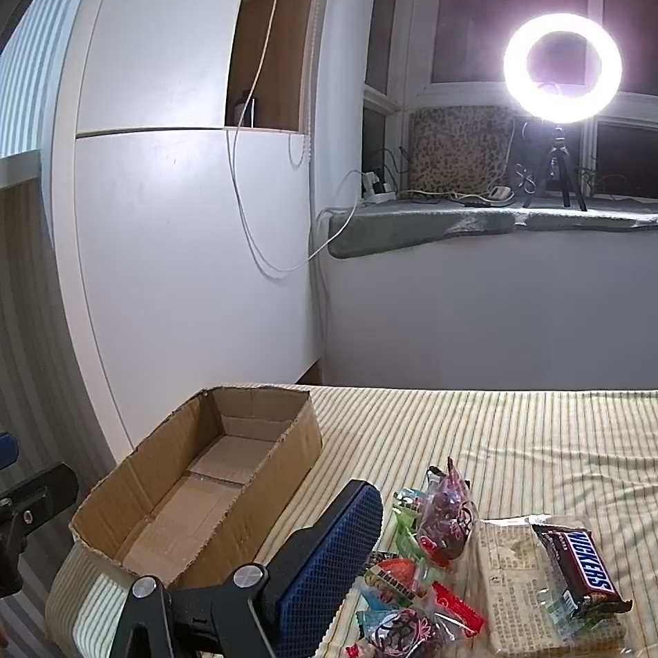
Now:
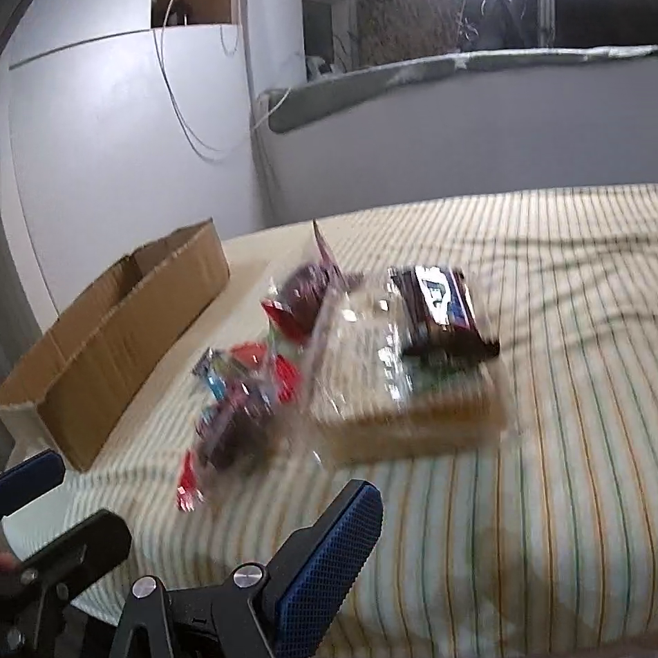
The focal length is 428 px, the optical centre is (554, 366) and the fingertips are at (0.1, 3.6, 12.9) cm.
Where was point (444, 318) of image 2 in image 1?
[597, 585]
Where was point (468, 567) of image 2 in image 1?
out of view
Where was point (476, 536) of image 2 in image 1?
out of view
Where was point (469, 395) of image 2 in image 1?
[612, 636]
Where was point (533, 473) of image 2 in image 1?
out of view
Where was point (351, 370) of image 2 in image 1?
[528, 621]
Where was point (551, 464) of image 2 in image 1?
out of view
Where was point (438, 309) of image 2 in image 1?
[590, 577]
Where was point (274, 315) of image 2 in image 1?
[430, 549]
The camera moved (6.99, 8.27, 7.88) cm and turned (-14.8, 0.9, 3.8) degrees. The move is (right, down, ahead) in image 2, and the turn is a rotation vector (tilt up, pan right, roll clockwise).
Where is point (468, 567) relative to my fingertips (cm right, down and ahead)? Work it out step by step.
In image 1: out of view, so can't triangulate
Depth ~ 13.5 cm
Right of the camera ~ -3.0 cm
Down from the camera ~ 7.0 cm
From the fingertips = (right, down, depth) - fingertips = (-3.0, 7.0, 13.5) - (0.1, 3.6, 12.9) = (-3.1, 3.4, 0.6) cm
Is that point where the fingertips would close? no
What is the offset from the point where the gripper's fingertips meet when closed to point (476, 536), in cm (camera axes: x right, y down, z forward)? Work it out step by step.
In image 1: out of view, so can't triangulate
Depth ~ 14.2 cm
Right of the camera ~ -2.8 cm
Down from the camera ~ 6.1 cm
From the fingertips = (right, down, depth) - fingertips = (-2.8, 6.1, 14.2) - (0.1, 3.6, 12.9) = (-2.9, 2.5, 1.3) cm
Is that point where the fingertips would close? no
